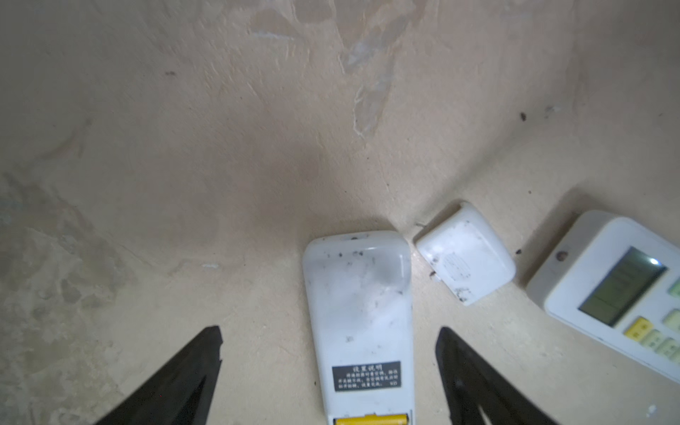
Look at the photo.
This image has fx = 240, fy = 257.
left or right from the gripper to the remote at pixel (x=358, y=312): right
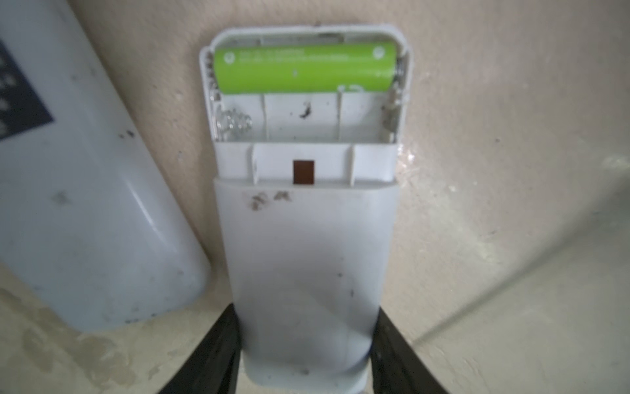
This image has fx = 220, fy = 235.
left or right from the gripper to the pale grey casing at pixel (x=85, y=204): left
